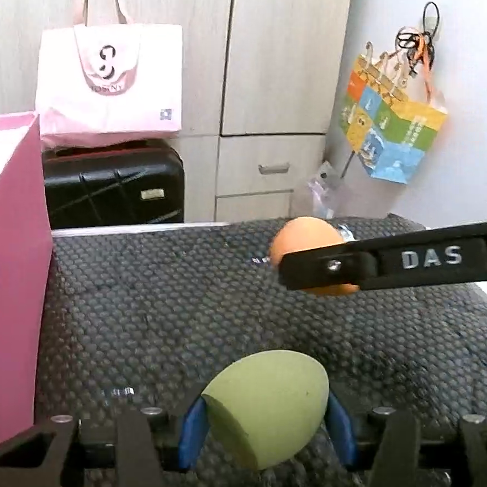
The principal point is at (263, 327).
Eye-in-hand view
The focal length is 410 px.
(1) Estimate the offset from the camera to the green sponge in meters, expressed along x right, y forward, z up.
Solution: 0.001, 0.125, -0.034
